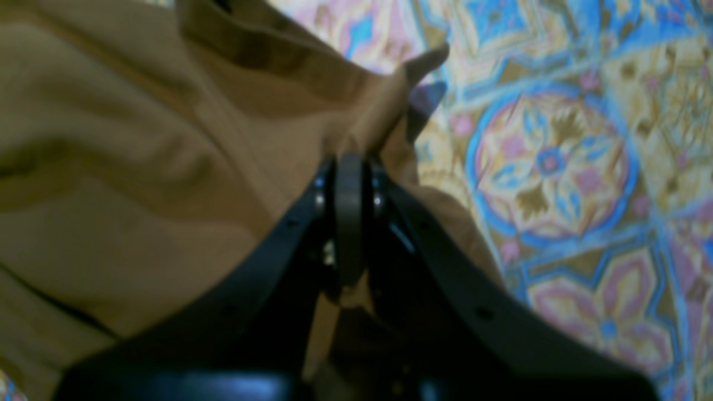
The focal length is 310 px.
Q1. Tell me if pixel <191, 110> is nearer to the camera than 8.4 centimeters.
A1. No

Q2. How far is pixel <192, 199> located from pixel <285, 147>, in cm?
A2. 5.1 centimeters

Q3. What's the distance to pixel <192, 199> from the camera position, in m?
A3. 0.145 meters

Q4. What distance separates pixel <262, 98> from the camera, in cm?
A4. 14.9 centimeters

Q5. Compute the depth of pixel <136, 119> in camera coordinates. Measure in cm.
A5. 14.4 centimeters

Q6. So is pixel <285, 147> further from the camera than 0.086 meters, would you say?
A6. Yes

